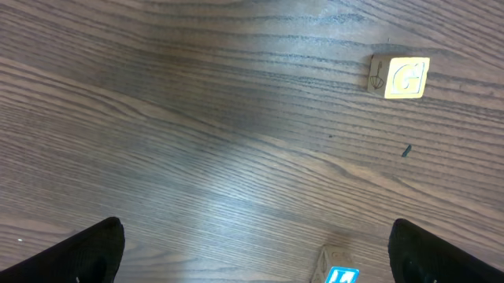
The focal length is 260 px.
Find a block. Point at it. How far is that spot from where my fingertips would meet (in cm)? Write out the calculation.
Where the fingertips would meet: at (250, 232), depth ≈ 9.5 cm
Block: at (398, 73), depth ≈ 18.8 cm
Forward = object depth - fingertip depth = 18.8 - 9.5 = 9.3 cm
Right of the fingertips ≈ 10.8 cm
Down from the fingertips ≈ -8.5 cm
Straight-line distance = sqrt(forward^2 + right^2 + down^2) = sqrt(9.3^2 + 10.8^2 + (-8.5)^2) = 16.6 cm
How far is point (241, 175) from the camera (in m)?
0.25
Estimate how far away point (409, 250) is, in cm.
7.7
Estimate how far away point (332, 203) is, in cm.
26.7
